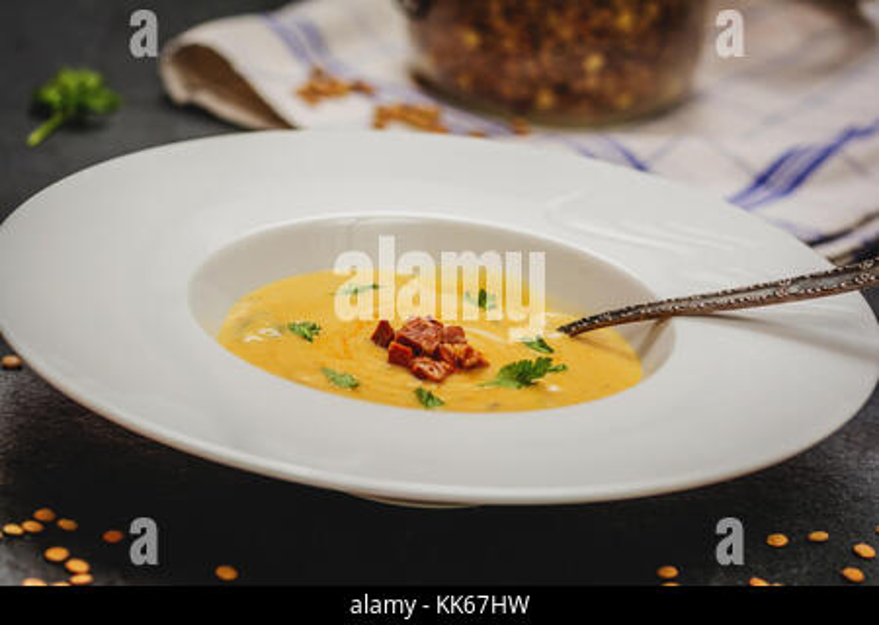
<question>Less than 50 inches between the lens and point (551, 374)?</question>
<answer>yes</answer>
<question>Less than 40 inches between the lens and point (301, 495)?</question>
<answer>yes</answer>
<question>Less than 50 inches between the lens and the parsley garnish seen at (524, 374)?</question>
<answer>yes</answer>
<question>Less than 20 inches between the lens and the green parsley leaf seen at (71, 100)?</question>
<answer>no</answer>
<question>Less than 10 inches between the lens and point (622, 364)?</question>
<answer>no</answer>
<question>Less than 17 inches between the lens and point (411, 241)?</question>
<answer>no</answer>
